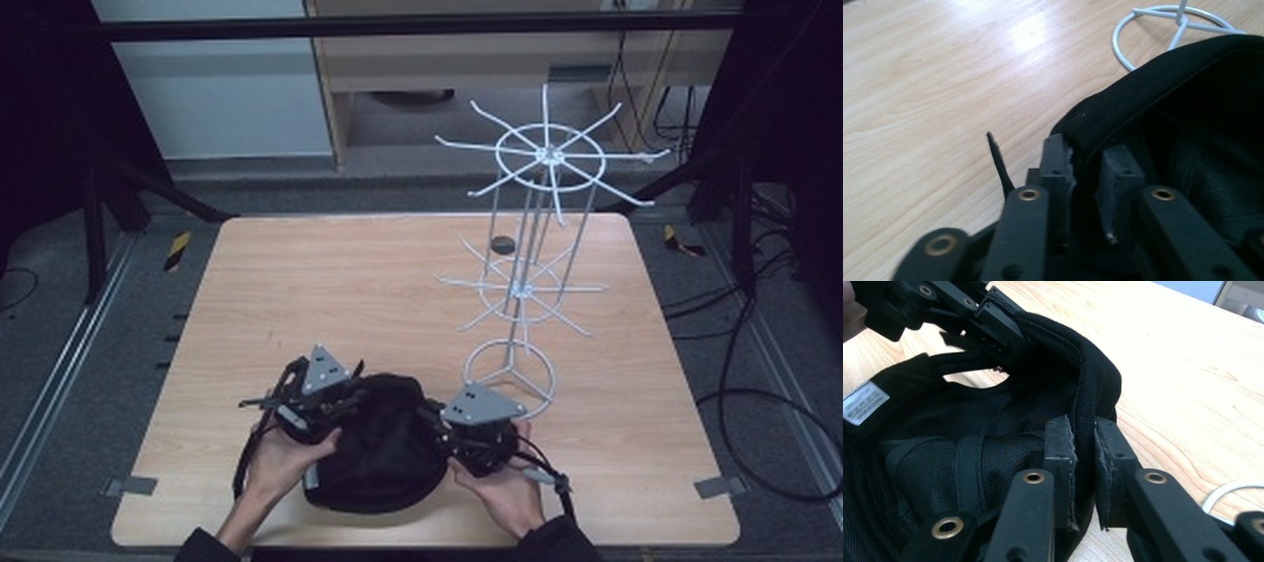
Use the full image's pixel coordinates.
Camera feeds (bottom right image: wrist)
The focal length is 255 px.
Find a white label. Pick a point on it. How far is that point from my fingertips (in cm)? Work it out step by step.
Where the fingertips would meet: pixel (1076, 436), depth ≈ 11.2 cm
White label: pixel (861, 402), depth ≈ 18.6 cm
Forward = object depth - fingertip depth = 18.6 - 11.2 = 7.4 cm
Right of the fingertips ≈ -15.3 cm
Down from the fingertips ≈ -2.1 cm
Distance = √(forward² + right² + down²) = √(7.4² + (-15.3)² + (-2.1)²) = 17.1 cm
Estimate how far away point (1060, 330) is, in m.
0.126
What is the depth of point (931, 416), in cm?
20.4
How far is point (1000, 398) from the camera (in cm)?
20.4
